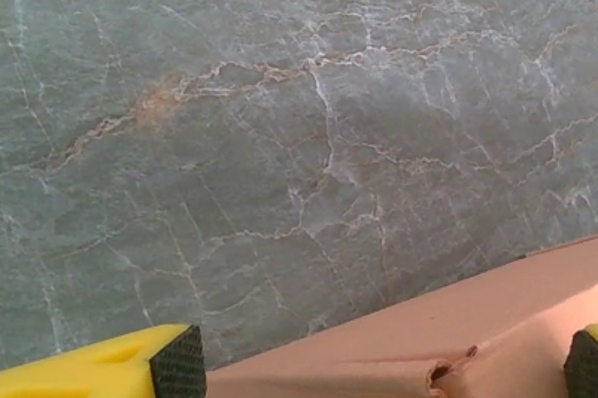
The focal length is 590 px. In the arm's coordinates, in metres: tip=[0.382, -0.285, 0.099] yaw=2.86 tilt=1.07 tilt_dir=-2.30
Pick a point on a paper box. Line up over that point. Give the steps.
Paper box: at (434, 395)
Going straight down, the gripper lands at: (386, 354)
Offset right in the image ~ 0.000 m
Offset up in the image ~ -0.006 m
Image right, in the arm's axes = (cos(yaw), sin(yaw)) = (cos(2.86), sin(2.86)) = (-0.961, 0.278)
Image up, in the arm's axes = (-sin(yaw), cos(yaw)) = (-0.278, -0.961)
Move = offset right * image right + offset up * image up = 0.000 * (-0.961, 0.278) + (-0.006) * (-0.278, -0.961) = (0.002, 0.006) m
Goal = tip + move = (0.382, -0.285) + (0.002, 0.006) = (0.384, -0.279) m
Distance to move = sqrt(0.002**2 + 0.006**2) = 0.006 m
Lined up to begin with (within 0.02 m)? 0.006 < 0.02, so yes
